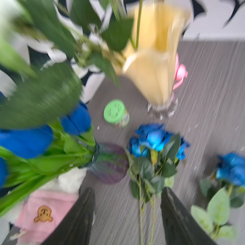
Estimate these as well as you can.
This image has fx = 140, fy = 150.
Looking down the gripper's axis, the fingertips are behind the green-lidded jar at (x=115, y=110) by 303 mm.
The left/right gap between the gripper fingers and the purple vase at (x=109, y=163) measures 34 mm left.
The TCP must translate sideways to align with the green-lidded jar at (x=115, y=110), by 27 mm left.
